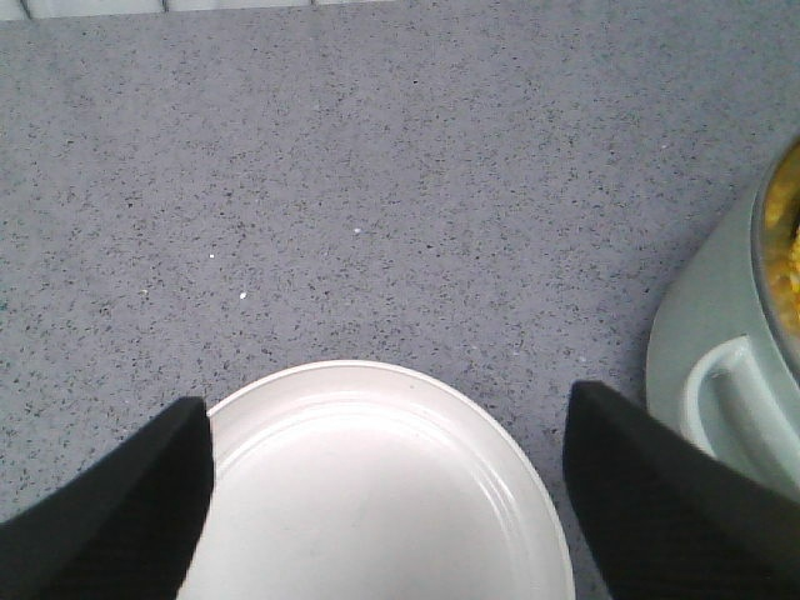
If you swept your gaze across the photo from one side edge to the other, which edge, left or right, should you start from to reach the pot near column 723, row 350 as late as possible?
Left.
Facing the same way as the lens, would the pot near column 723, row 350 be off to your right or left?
Right.
